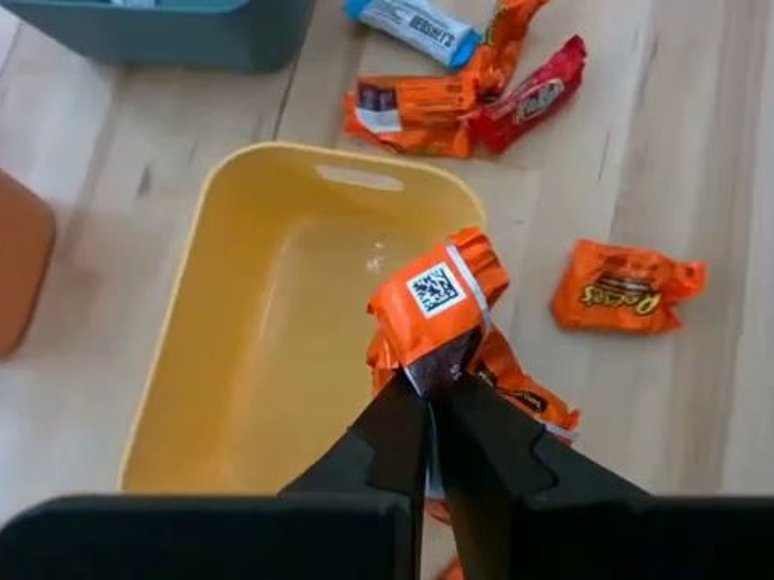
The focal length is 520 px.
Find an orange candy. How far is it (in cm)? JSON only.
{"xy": [624, 284], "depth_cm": 28.6}
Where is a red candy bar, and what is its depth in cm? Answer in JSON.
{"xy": [502, 121], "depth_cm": 30.9}
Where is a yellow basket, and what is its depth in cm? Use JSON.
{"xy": [316, 216], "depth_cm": 32.2}
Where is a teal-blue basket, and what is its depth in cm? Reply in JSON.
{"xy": [237, 34], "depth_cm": 30.4}
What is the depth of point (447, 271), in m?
0.093
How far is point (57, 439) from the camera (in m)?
0.331
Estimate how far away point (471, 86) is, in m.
0.319
